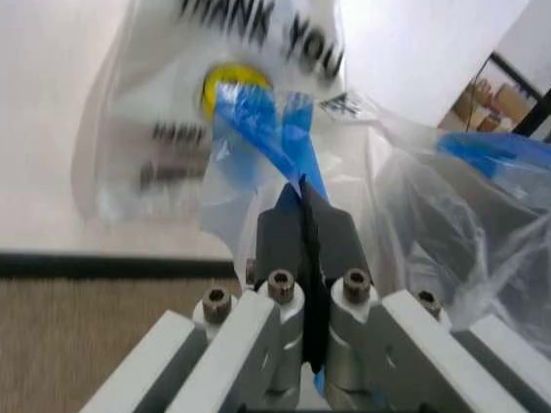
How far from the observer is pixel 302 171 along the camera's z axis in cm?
14.2

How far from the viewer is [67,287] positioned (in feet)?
1.82

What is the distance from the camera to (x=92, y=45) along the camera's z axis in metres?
0.36

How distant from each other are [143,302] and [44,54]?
0.38 metres

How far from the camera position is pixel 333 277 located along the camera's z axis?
9.3cm

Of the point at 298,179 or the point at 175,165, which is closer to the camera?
the point at 298,179

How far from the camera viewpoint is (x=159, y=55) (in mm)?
343

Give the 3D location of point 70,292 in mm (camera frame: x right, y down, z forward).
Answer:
(-361, 114, 553)

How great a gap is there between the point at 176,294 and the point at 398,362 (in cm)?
64.6

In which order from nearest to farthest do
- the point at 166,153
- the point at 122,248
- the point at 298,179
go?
the point at 298,179 < the point at 166,153 < the point at 122,248

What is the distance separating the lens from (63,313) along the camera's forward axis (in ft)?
1.75

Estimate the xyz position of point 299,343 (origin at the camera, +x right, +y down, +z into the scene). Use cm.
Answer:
(0.7, 2.9, 9.0)

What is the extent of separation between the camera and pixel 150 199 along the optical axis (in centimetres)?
46.0

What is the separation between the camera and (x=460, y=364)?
0.201 ft

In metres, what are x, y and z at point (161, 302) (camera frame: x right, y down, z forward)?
(-0.229, 0.144, 0.636)

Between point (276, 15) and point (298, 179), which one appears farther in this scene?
point (276, 15)

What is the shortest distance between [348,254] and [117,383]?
2.70 inches

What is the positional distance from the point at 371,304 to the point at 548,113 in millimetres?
1490

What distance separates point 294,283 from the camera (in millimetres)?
92

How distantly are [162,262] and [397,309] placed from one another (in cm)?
62.2

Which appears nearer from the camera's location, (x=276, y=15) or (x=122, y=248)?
(x=276, y=15)

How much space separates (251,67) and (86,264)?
40.1 centimetres

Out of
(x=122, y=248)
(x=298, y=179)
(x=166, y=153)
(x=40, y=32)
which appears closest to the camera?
(x=298, y=179)
